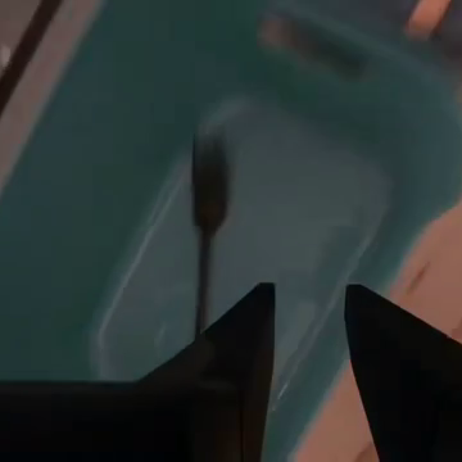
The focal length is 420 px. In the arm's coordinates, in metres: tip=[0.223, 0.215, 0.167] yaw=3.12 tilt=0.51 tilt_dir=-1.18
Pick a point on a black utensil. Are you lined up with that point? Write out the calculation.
Black utensil: at (208, 220)
Going straight down, the gripper lands at: (352, 294)
Error right in the picture ≈ -0.098 m
Error up in the picture ≈ 0.051 m
Picture right, in the arm's axes = (cos(yaw), sin(yaw)) = (cos(3.12), sin(3.12)) = (-1.000, 0.022)
Picture up, in the arm's axes = (-sin(yaw), cos(yaw)) = (-0.022, -1.000)
Move = error right × picture right + error up × picture up = -0.098 × (-1.000, 0.022) + 0.051 × (-0.022, -1.000) = (0.097, -0.053) m
Target = tip + move = (0.223, 0.215) + (0.097, -0.053) = (0.320, 0.162) m
Length of the move = √(0.097² + (-0.053)²) = 0.111 m
Lined up (within 0.02 m)? 0.111 ≥ 0.02, so no
